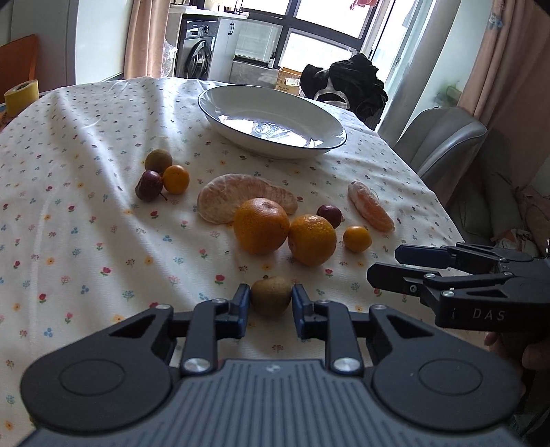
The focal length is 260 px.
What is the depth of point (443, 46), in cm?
80.4
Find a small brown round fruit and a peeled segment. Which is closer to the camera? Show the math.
Small brown round fruit: at (271, 294), depth: about 15.6 cm
Peeled segment: at (371, 206), depth: about 25.7 cm
Depths: 15.6 < 25.7
Answer: small brown round fruit
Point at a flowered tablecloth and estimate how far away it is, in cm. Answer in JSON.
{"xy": [86, 224], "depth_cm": 17.0}
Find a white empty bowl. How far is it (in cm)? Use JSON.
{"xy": [271, 120], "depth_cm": 37.3}
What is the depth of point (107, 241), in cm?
16.7
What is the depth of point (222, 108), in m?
0.337
